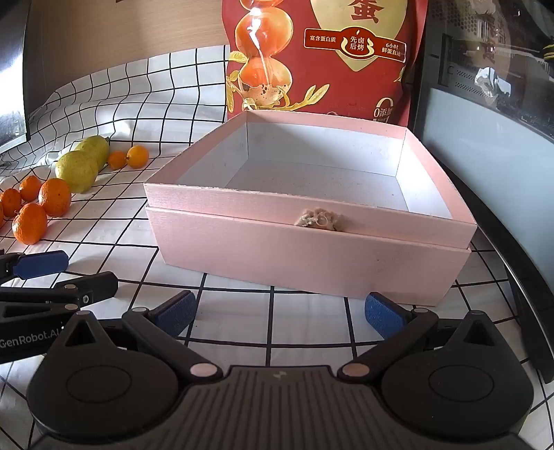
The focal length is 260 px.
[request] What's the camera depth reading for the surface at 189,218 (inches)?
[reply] About 5.8 inches from the camera.
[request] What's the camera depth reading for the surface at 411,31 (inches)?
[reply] About 7.9 inches from the camera.
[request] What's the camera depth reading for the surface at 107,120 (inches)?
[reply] About 13.2 inches from the camera.
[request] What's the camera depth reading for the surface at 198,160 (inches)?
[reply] About 7.9 inches from the camera.
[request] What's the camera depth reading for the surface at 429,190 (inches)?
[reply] About 7.3 inches from the camera.
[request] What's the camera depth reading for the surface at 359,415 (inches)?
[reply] About 1.5 inches from the camera.
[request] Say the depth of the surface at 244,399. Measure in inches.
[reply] Estimated at 1.8 inches.
